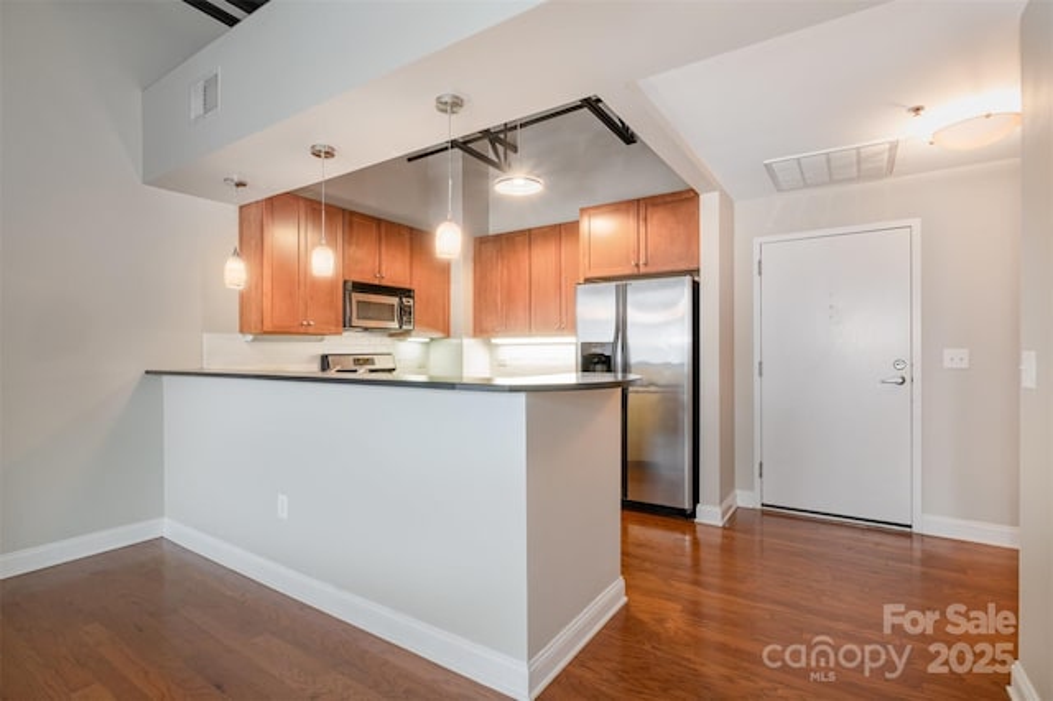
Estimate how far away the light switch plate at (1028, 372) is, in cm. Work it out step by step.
Endpoints: (1028, 350), (1028, 389)
True span ≈ 12.6 cm
Span in pixels = 389 - 350 = 39 px
Focal length ≈ 510 px
Depth = focal length × true span / span in pixels = 510 × 12.6 / 39 = 164.8 cm
